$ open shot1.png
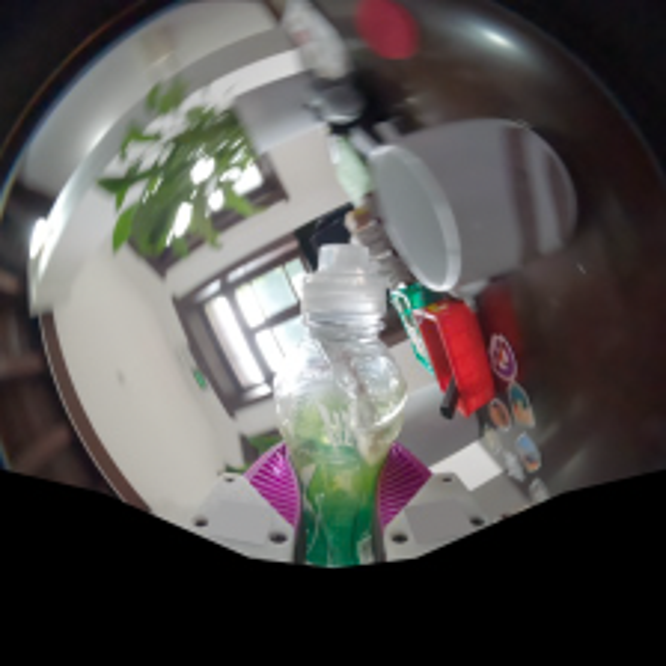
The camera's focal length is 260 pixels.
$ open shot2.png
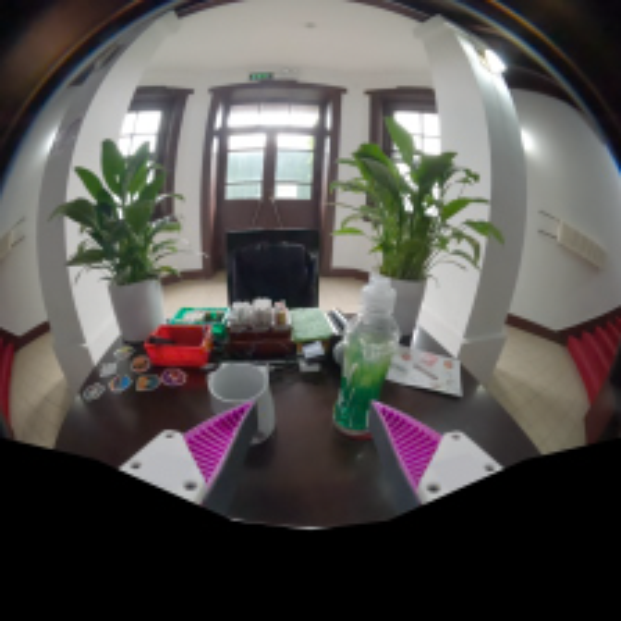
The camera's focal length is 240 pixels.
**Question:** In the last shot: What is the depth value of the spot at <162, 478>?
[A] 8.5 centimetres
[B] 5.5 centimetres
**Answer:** B

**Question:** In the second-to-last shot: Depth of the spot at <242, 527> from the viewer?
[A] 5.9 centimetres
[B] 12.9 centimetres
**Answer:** A

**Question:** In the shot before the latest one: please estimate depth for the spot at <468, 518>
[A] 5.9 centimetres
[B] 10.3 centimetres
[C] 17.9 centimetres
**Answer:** A

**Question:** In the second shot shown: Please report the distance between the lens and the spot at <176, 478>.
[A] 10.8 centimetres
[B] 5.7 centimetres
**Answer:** B

